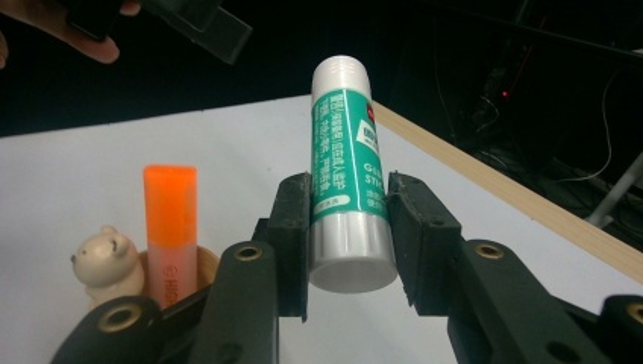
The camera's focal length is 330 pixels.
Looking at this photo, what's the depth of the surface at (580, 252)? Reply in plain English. Approximately 33.7 centimeters.
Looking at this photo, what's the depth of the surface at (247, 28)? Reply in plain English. Approximately 18.0 centimeters.
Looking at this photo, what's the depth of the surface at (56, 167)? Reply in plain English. Approximately 35.2 centimeters.
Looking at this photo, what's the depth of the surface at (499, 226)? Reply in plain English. Approximately 35.8 centimeters.
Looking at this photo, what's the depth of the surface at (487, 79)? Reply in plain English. Approximately 182.5 centimeters.
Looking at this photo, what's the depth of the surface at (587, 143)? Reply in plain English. Approximately 142.5 centimeters.
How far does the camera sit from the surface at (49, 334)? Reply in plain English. Close to 21.4 centimeters.
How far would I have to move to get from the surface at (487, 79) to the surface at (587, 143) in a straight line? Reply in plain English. Close to 61.3 centimeters.
